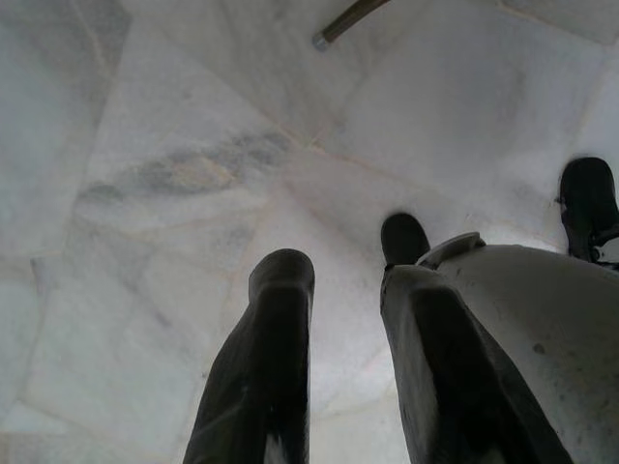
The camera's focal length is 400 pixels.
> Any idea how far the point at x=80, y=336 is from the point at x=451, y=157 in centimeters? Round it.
72 cm
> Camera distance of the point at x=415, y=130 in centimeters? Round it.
62 cm
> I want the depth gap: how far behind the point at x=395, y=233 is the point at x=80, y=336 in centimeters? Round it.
10 cm
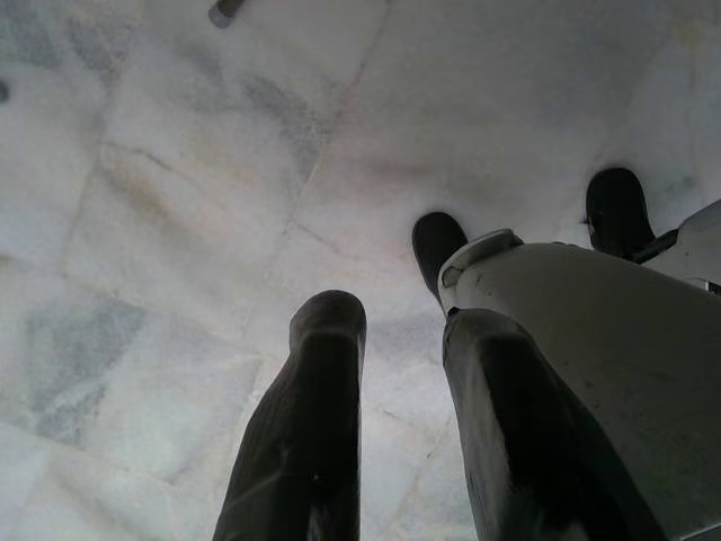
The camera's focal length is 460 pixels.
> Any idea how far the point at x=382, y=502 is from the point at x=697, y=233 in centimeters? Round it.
56 cm
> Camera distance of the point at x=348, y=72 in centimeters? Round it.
59 cm
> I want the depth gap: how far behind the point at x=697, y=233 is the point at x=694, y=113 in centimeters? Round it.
17 cm
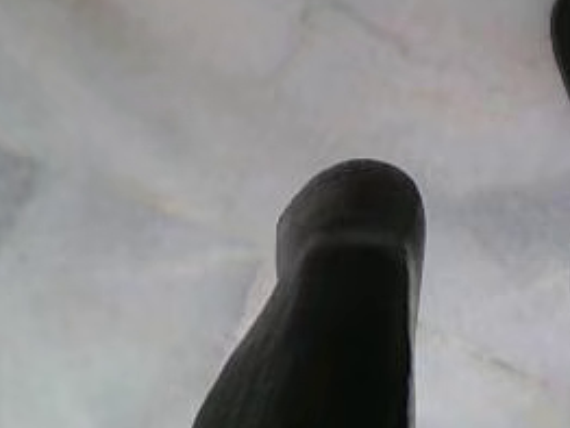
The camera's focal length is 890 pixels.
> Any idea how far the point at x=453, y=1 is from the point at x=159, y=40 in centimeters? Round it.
22 cm
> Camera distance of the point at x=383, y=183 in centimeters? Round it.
9 cm
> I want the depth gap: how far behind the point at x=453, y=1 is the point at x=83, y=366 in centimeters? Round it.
15 cm
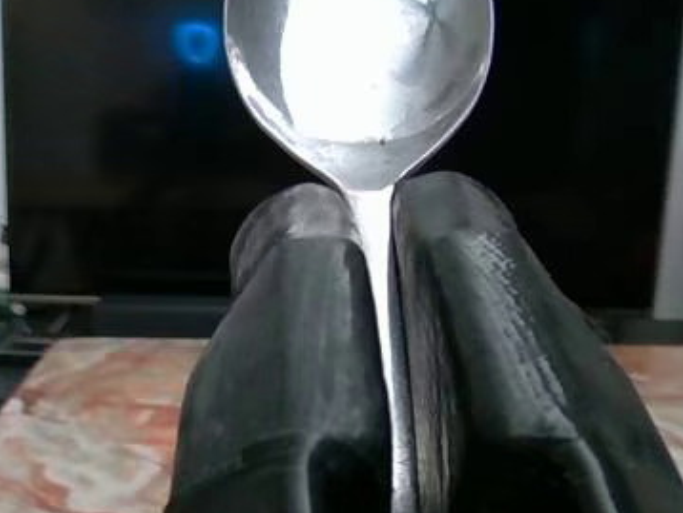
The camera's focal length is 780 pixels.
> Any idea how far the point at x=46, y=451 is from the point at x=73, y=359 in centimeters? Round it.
21 cm
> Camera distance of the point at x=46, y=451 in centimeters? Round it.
55 cm
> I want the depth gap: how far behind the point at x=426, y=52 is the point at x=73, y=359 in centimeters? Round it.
64 cm
